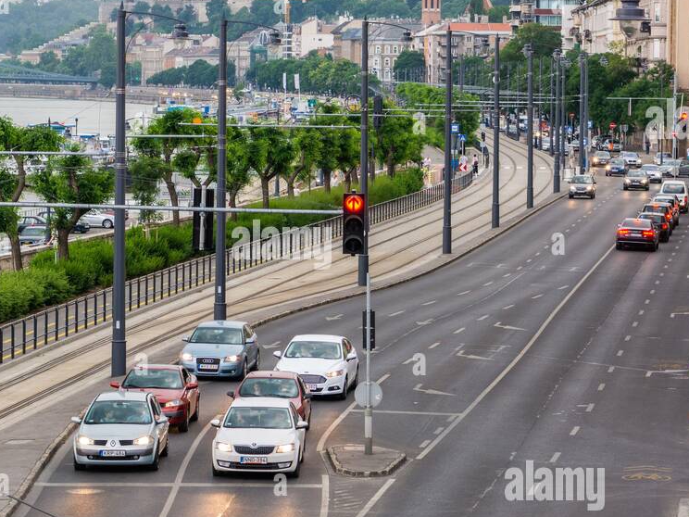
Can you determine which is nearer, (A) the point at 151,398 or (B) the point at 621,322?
(A) the point at 151,398

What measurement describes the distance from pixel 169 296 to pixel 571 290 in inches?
566

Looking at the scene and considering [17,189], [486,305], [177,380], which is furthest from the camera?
[17,189]

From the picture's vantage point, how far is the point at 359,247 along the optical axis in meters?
31.8

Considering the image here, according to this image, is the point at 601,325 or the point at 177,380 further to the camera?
the point at 601,325

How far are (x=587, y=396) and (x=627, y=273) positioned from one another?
87.8ft

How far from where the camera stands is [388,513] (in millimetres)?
29977

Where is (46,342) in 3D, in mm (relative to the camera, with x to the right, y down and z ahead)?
(-8429, 2371, 49918)

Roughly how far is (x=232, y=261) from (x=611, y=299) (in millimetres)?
16044

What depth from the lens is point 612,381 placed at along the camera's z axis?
45.1 metres

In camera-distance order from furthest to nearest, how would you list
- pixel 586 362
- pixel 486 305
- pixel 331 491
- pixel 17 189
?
pixel 17 189
pixel 486 305
pixel 586 362
pixel 331 491

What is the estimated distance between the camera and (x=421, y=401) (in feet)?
136

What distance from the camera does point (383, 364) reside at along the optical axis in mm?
46651

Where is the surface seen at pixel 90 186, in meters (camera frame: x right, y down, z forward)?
(-10.67, -3.02, 74.17)

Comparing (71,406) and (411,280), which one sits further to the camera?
(411,280)

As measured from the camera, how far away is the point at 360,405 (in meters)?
39.9

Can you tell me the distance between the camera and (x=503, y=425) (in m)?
38.6

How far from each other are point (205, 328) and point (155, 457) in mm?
11284

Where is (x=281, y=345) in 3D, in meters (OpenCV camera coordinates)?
(-1.77, 2.41, 49.34)

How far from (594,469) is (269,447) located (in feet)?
20.5

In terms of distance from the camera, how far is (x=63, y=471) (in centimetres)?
3346

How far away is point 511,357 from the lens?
48435 millimetres

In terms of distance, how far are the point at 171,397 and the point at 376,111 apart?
42900mm
